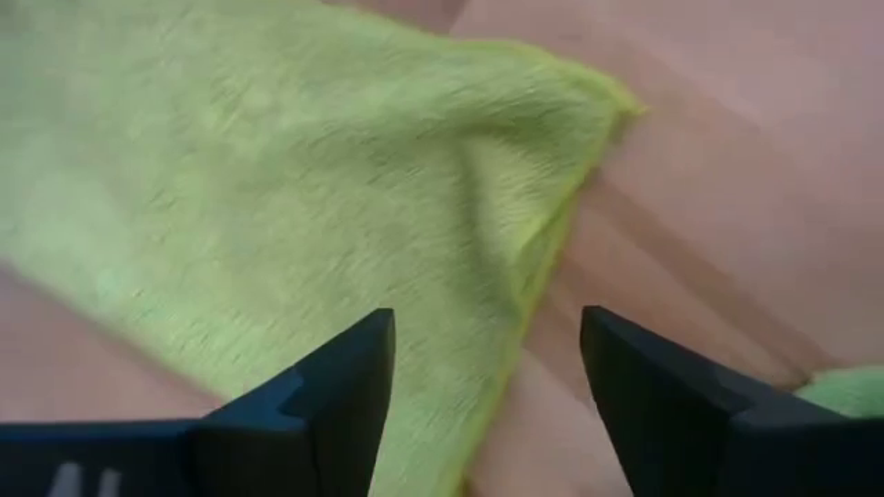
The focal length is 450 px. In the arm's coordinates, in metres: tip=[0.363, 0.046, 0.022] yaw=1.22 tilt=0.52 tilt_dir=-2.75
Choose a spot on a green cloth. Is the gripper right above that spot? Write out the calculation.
Green cloth: pixel (846, 391)
Where the gripper would land: (517, 312)
Error right in the image: about 0.080 m
Error up in the image: about -0.015 m
Image right, in the arm's axes = (cos(yaw), sin(yaw)) = (cos(1.22), sin(1.22)) = (0.344, 0.939)
Image up, in the arm's axes = (-sin(yaw), cos(yaw)) = (-0.939, 0.344)
Move = error right * image right + error up * image up = 0.080 * (0.344, 0.939) + (-0.015) * (-0.939, 0.344) = (0.042, 0.070) m
Target = tip + move = (0.363, 0.046) + (0.042, 0.070) = (0.405, 0.116) m
Distance to move = sqrt(0.042^2 + 0.070^2) = 0.082 m
Lined up (within 0.02 m)? 0.082 >= 0.02, so no
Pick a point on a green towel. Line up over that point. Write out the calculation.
Green towel: pixel (290, 164)
Where the gripper would land: (517, 312)
Error right in the image: about -0.082 m
Error up in the image: about 0.050 m
Image right, in the arm's axes = (cos(yaw), sin(yaw)) = (cos(1.22), sin(1.22)) = (0.344, 0.939)
Image up, in the arm's axes = (-sin(yaw), cos(yaw)) = (-0.939, 0.344)
Move = error right * image right + error up * image up = -0.082 * (0.344, 0.939) + 0.050 * (-0.939, 0.344) = (-0.075, -0.060) m
Target = tip + move = (0.363, 0.046) + (-0.075, -0.060) = (0.288, -0.014) m
Distance to move = sqrt((-0.075)^2 + (-0.060)^2) = 0.096 m
Lined up before the move (within 0.02 m)? 0.096 >= 0.02, so no
